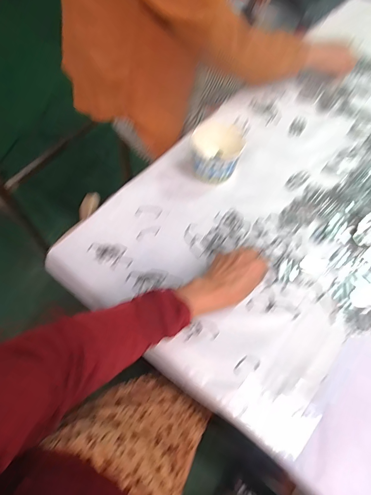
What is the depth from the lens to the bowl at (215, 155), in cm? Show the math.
Edge pixels: (215, 119), (215, 184)
Real size parallel to the image plane ≈ 12.2 cm
Size in pixels = 184 - 119 = 65 px
Focal length ≈ 320 px
Distance = focal length · real size / size in pixels = 320 · 12.2 / 65 = 60.1 cm
